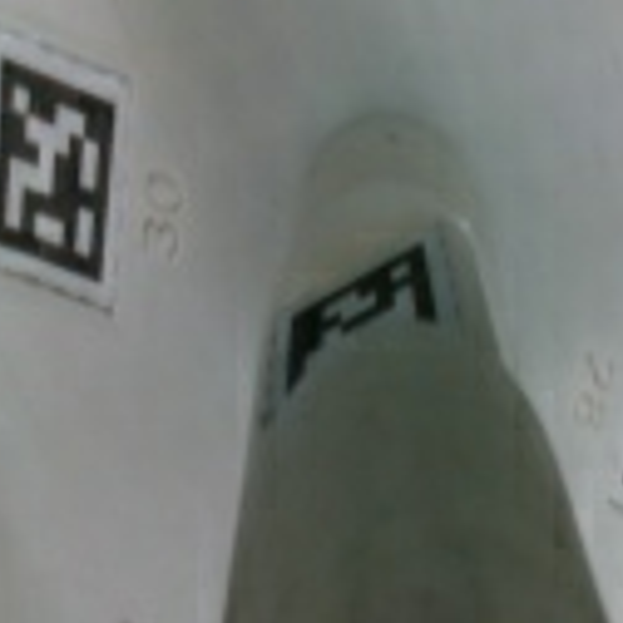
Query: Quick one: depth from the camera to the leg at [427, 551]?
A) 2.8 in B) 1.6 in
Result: A)
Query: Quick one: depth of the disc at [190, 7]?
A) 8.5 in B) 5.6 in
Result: B)
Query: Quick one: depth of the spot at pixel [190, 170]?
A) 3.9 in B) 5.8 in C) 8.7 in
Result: B)
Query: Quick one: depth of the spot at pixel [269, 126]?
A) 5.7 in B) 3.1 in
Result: A)
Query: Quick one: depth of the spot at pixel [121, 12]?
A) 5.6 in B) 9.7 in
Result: A)
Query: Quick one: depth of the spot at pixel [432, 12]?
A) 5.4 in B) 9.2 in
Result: A)
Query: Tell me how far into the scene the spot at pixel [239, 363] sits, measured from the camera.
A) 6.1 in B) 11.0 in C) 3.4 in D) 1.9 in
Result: A)
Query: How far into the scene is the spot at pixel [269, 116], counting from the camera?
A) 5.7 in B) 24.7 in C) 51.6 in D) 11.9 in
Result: A)
